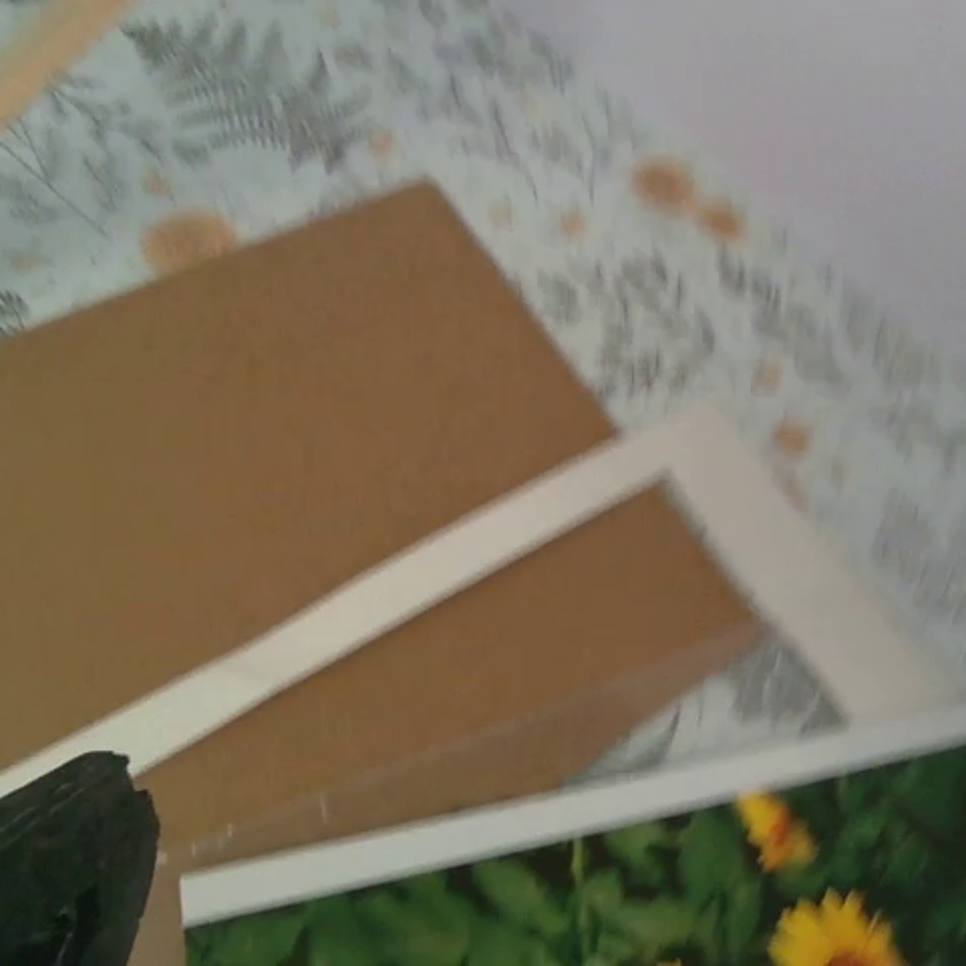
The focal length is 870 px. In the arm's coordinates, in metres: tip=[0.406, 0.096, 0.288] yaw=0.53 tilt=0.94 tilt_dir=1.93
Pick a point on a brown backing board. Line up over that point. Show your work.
Brown backing board: at (11, 534)
Spot straight below the gripper: (414, 896)
Error right in the picture ≈ -0.179 m
Error up in the picture ≈ 0.134 m
Picture right, in the arm's axes = (cos(yaw), sin(yaw)) = (cos(0.53), sin(0.53)) = (0.863, 0.506)
Picture up, in the arm's axes = (-sin(yaw), cos(yaw)) = (-0.506, 0.863)
Move = error right * picture right + error up * picture up = -0.179 * (0.863, 0.506) + 0.134 * (-0.506, 0.863) = (-0.222, 0.025) m
Goal = tip + move = (0.406, 0.096) + (-0.222, 0.025) = (0.184, 0.121) m
Distance to move = sqrt((-0.222)^2 + 0.025^2) = 0.223 m
Lined up before moving (within 0.02 m)? 0.223 >= 0.02, so no
